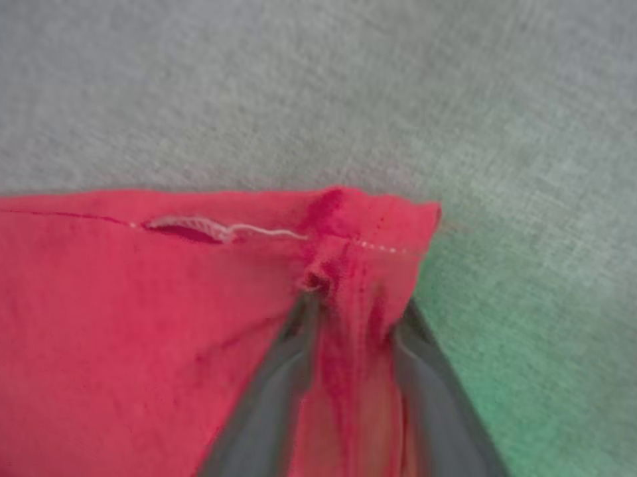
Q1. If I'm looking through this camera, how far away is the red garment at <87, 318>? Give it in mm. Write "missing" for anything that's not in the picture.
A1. 106

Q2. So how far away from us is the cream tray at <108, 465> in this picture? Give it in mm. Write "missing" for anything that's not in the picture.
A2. missing

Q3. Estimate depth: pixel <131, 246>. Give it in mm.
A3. 100

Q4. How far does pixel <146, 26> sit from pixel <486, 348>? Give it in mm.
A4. 146

